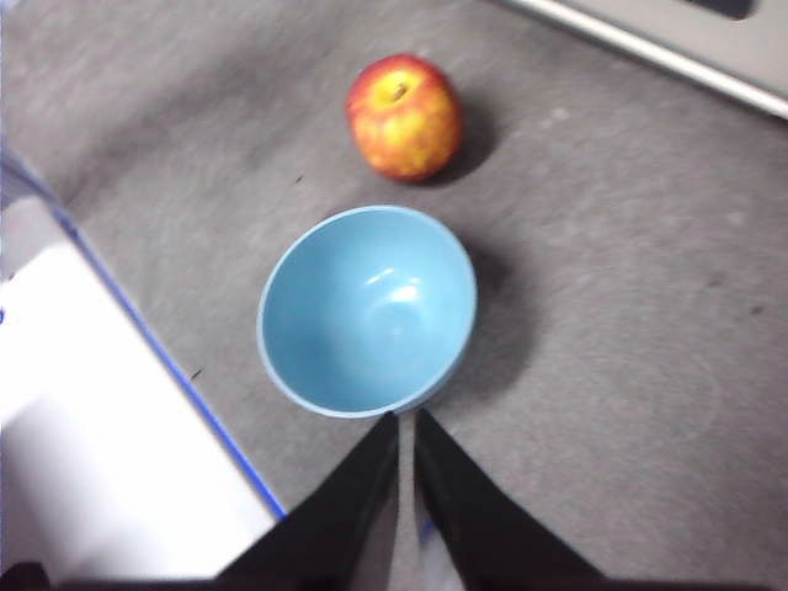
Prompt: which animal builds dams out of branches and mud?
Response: the beaver

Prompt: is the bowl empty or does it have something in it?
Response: empty

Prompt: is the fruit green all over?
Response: No, it's red and yellow.

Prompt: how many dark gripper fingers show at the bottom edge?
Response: two

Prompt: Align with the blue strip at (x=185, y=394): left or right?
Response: Left.

